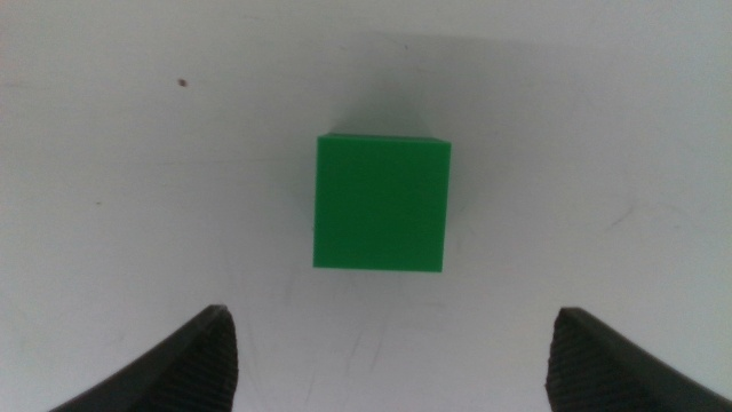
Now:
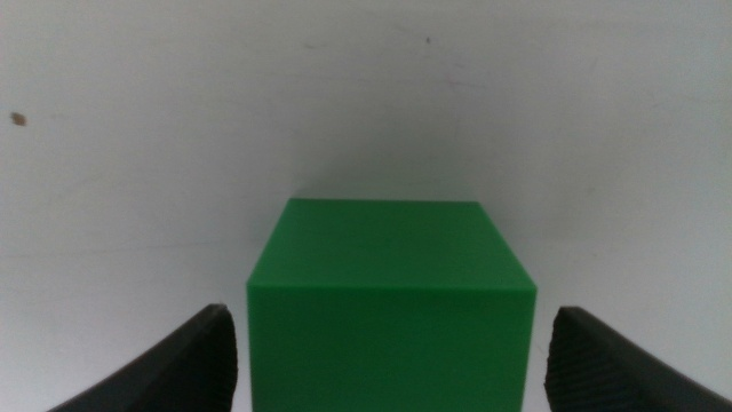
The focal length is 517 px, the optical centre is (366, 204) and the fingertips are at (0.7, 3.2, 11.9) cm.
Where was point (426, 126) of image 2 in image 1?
[404, 93]
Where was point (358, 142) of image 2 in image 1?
[367, 101]
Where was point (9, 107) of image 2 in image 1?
[178, 75]
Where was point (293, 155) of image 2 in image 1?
[331, 107]
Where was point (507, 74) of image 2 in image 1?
[449, 66]
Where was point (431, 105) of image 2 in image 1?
[408, 82]
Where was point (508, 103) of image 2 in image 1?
[450, 82]
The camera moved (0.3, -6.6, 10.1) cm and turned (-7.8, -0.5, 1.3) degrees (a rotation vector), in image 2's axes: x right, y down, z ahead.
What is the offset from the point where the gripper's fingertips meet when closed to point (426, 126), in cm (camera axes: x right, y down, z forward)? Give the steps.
Match in image 1: (404, 93)
Lens distortion: small
Without the rotation = (404, 93) rotated by (7.8, 0.5, -1.3) degrees = (407, 16)
Parallax in y = 16 - 126 = -110 px
Pixels from centre = 16 - 204 = -188 px
Depth = (focal length * move down - pixels from centre * move ahead) / parallax = (517 * (-6.6) - (-188) * 10.1) / (-110) = (-3412.2 - (-1898.8)) / (-110) = -1513.4 / (-110) = 13.8 cm
Right of the camera = (x - centre x) * depth / focal length = (426 - 366) * 13.8 / 517 = 1.6 cm
Down from the camera = (y - centre y) * depth / focal length = (126 - 204) * 13.8 / 517 = -2.1 cm
From the fingertips = (right, down, depth) - fingertips = (1.6, -2.1, 13.8) - (0.7, 3.2, 11.9) = (0.9, -5.3, 1.9) cm
Would the fingertips close on that exact spot? no
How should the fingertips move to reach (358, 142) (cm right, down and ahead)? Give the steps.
Match in image 1: (367, 101)
Lens distortion: small
Without the rotation = (367, 101) rotated by (7.8, 0.5, -1.3) degrees = (368, 25)
Parallax in y = 25 - 142 = -117 px
Pixels from centre = 25 - 204 = -179 px
Depth = (focal length * move down - pixels from centre * move ahead) / parallax = (517 * (-6.6) - (-179) * 10.1) / (-117) = (-3412.2 - (-1807.9)) / (-117) = -1604.3 / (-117) = 13.7 cm
Right of the camera = (x - centre x) * depth / focal length = (358 - 366) * 13.7 / 517 = -0.2 cm
Down from the camera = (y - centre y) * depth / focal length = (142 - 204) * 13.7 / 517 = -1.6 cm
From the fingertips = (right, down, depth) - fingertips = (-0.2, -1.6, 13.7) - (0.7, 3.2, 11.9) = (-0.9, -4.8, 1.8) cm
Would the fingertips close on that exact spot? no
